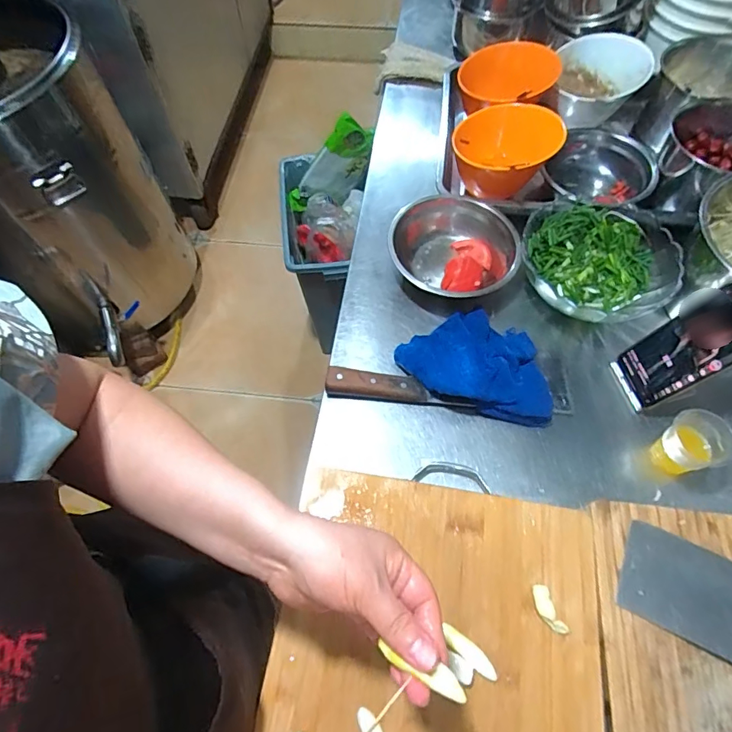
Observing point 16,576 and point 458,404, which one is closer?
point 16,576

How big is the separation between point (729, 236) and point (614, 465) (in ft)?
1.13

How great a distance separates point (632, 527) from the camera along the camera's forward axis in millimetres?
471

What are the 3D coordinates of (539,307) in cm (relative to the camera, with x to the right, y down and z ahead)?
(23.5, -7.9, 62.5)

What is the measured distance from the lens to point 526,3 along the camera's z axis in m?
0.83

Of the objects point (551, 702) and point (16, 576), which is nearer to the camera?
point (16, 576)

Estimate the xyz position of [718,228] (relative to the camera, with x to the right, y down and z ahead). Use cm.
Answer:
(45.8, -17.9, 60.0)

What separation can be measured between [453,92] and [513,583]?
29.37 inches

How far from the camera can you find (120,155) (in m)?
1.43

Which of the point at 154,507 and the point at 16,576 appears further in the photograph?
the point at 154,507

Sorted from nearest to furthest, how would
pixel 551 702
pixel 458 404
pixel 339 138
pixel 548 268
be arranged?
pixel 551 702 → pixel 458 404 → pixel 548 268 → pixel 339 138

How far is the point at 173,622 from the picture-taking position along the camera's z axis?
32.7cm

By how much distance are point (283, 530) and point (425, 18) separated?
1009 millimetres

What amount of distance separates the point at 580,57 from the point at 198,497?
88.9 cm

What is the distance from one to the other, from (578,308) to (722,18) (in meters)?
0.59

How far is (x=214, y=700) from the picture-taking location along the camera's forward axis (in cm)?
31.5

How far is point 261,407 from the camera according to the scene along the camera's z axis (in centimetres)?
144.3

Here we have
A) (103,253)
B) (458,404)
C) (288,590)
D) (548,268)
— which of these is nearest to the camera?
(288,590)

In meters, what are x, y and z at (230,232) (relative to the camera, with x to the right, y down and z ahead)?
(-0.536, -0.529, 1.825)

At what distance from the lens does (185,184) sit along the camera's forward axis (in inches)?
62.12

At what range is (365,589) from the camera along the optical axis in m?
0.28

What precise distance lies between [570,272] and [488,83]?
0.39 m

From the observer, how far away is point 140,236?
1540 mm
